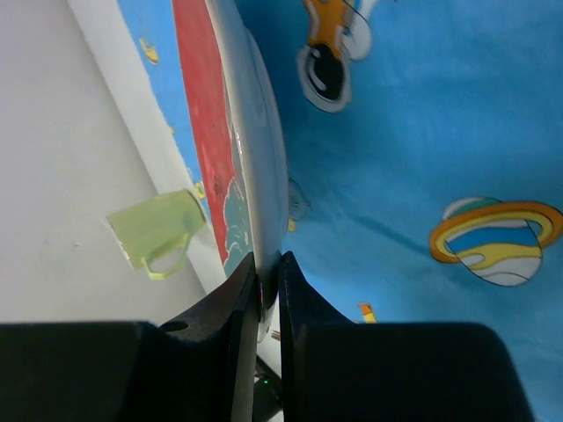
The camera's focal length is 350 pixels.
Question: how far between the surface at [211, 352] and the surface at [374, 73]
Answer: Approximately 12.7 cm

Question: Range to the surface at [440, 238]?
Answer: Approximately 14.8 cm

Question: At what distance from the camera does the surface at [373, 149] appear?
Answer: Approximately 15.7 cm

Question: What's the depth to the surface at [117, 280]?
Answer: Approximately 71.6 cm

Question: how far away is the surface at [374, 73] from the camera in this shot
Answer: Approximately 13.7 cm

